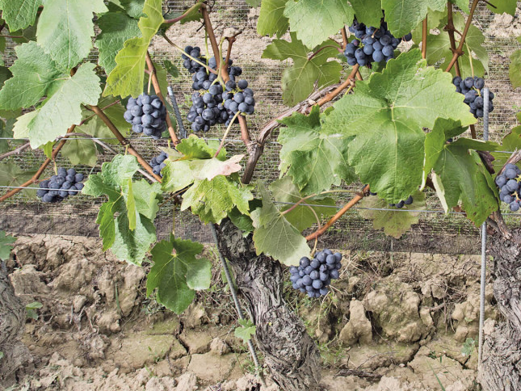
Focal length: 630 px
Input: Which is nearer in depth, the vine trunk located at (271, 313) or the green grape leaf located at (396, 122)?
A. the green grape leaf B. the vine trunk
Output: A. the green grape leaf
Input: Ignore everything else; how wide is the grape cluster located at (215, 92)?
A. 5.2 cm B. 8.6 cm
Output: B. 8.6 cm
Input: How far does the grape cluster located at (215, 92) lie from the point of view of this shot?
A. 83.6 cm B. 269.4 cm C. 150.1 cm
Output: A. 83.6 cm
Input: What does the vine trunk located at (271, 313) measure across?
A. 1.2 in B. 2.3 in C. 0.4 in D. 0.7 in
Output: B. 2.3 in
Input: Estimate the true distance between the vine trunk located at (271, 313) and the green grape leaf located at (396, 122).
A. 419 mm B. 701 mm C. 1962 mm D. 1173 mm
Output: A. 419 mm
